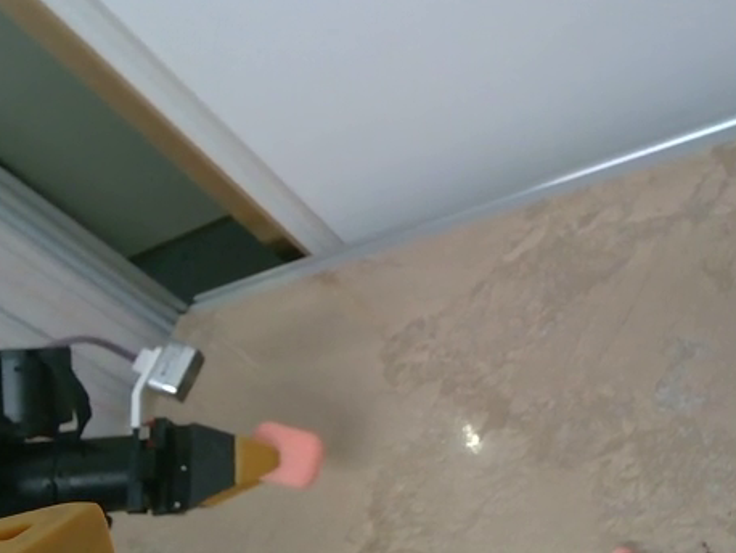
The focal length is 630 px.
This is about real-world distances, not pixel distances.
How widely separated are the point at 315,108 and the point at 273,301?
0.807 feet

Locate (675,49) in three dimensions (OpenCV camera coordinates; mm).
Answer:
(274, -203, 549)

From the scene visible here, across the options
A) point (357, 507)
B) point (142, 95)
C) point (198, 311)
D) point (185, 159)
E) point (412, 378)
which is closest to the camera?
point (357, 507)

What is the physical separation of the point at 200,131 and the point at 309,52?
0.687ft

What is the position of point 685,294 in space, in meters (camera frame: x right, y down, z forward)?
(0.224, 0.013, 0.428)

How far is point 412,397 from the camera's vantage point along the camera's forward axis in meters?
0.543

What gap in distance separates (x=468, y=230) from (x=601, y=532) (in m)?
0.348

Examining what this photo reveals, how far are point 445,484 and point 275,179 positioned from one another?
1.654 ft

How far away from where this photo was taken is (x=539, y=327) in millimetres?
499

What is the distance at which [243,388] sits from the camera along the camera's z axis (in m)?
0.732

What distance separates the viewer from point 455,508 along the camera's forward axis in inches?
17.41

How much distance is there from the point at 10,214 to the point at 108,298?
167 mm

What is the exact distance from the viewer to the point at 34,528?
0.085 meters

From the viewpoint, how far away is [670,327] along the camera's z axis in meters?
0.420

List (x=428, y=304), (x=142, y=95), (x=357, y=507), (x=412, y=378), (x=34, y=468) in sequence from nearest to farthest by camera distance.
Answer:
(x=34, y=468), (x=357, y=507), (x=412, y=378), (x=428, y=304), (x=142, y=95)

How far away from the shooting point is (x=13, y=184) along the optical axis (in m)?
0.890

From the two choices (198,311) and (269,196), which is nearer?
(269,196)

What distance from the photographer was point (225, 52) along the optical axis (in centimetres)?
70.2

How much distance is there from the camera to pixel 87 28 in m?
0.731

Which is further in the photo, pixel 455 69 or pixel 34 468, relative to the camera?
pixel 455 69

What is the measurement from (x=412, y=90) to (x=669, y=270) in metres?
0.339

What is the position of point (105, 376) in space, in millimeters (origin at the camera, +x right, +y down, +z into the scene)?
(-378, 146, 941)

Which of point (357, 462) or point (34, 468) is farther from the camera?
point (357, 462)
